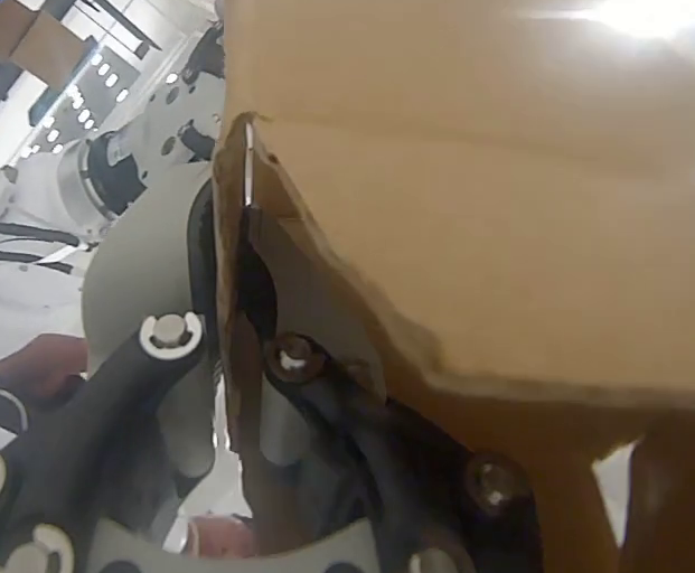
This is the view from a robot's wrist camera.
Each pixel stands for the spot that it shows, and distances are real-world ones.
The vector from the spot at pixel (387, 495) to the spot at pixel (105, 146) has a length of 0.29 m.
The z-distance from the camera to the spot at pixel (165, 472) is 0.09 m.
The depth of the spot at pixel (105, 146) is 0.30 m.
